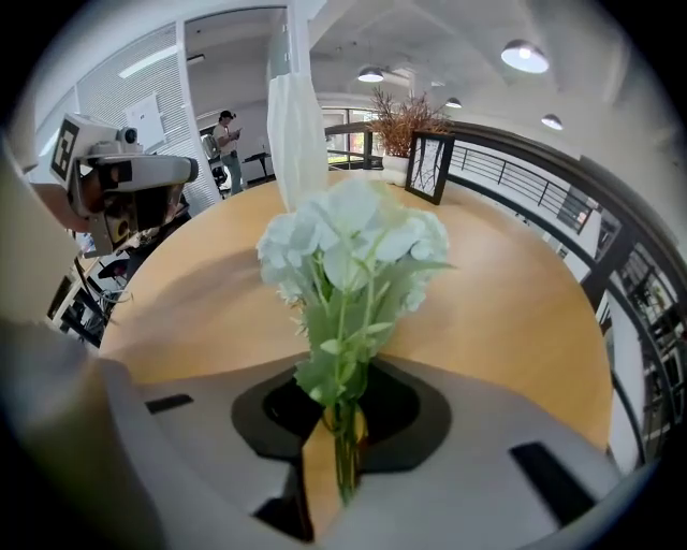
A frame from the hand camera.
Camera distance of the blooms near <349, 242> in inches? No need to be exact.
4

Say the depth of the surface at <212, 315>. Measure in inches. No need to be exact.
5

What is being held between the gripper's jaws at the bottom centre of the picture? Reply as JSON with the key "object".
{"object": "bunch of flowers"}

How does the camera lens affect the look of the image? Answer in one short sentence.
The wide fisheye lens bends straight lines and leaves the corners dark.

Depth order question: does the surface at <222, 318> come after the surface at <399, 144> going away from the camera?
nope

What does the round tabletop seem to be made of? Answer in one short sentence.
The tabletop seems to be made of light brown wood or a wood-look laminate.

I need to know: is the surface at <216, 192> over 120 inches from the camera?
nope

